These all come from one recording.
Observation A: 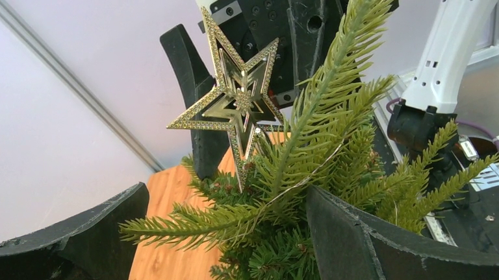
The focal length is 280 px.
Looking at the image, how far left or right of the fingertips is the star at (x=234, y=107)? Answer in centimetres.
0.5 cm to the right

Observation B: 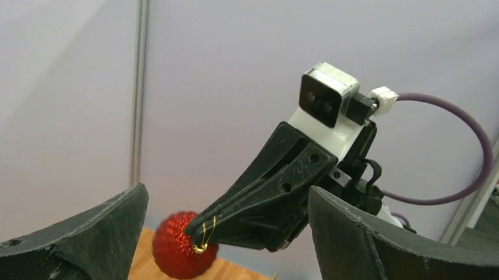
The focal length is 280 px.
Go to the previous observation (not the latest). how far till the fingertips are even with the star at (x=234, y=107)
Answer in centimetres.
approximately 3.2 cm

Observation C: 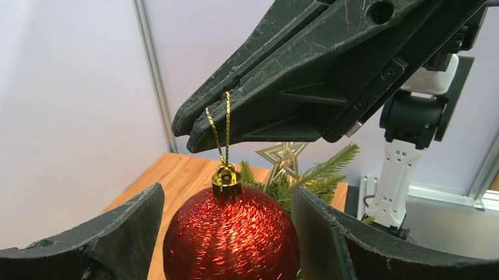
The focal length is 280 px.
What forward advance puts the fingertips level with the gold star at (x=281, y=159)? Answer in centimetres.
approximately 11.4 cm

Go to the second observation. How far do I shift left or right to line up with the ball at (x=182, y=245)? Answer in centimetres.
3.1 cm to the left

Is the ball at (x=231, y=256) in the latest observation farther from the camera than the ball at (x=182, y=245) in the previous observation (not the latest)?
no

